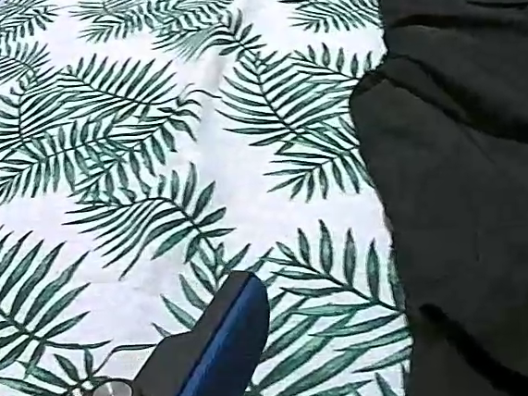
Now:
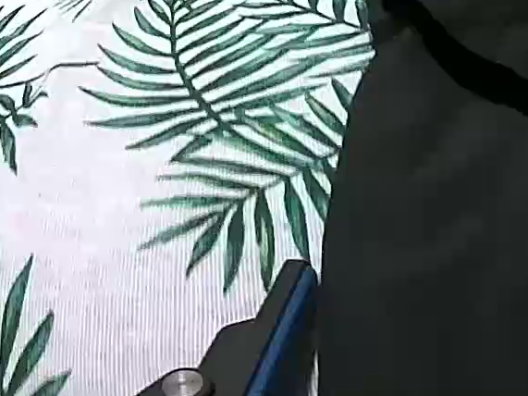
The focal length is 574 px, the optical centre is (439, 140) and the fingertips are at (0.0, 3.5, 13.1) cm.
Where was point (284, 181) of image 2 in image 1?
out of view
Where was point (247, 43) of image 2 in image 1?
[292, 327]
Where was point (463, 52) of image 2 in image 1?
[498, 366]
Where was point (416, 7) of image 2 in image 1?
[453, 326]
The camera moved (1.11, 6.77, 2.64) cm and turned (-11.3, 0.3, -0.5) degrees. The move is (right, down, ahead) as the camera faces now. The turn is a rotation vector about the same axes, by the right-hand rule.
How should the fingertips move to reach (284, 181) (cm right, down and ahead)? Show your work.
Same point in image 1: out of view, so can't triangulate
Estimated depth ~ 15.0 cm
Right of the camera ~ -4.2 cm
Down from the camera ~ 1.1 cm
Offset = (right, down, depth) - fingertips = (-4.2, 1.1, 15.0) - (0.0, 3.5, 13.1) = (-4.2, -2.4, 1.9) cm
Between the fingers? no
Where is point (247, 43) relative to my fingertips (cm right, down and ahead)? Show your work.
Same point in image 1: (292, 327)
Lens distortion: too large to triangulate
Estimated depth ~ 20.5 cm
Right of the camera ~ -7.2 cm
Down from the camera ~ -3.6 cm
Offset = (right, down, depth) - fingertips = (-7.2, -3.6, 20.5) - (0.0, 3.5, 13.1) = (-7.2, -7.1, 7.4) cm
Between the fingers? no
